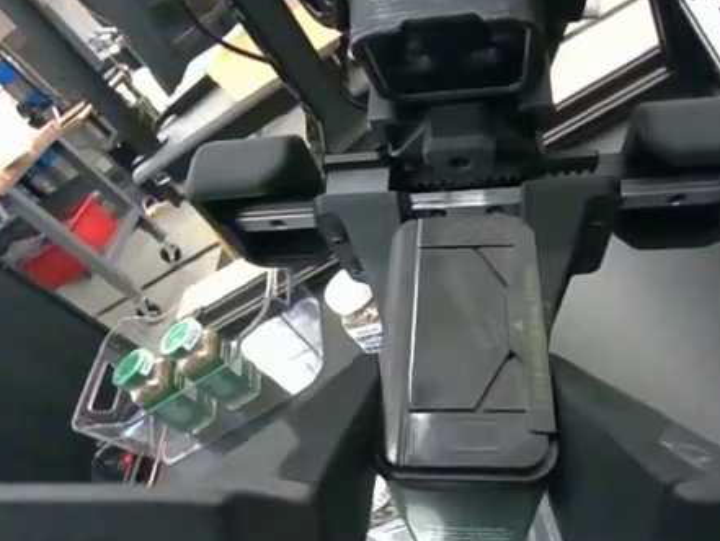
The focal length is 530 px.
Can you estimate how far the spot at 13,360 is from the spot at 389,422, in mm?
1824 mm

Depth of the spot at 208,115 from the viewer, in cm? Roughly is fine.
113 cm

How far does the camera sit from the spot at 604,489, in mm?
69 mm

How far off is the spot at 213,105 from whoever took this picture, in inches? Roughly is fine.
46 in

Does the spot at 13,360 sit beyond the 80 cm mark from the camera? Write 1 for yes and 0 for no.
1

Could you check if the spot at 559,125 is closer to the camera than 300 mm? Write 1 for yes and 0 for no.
0

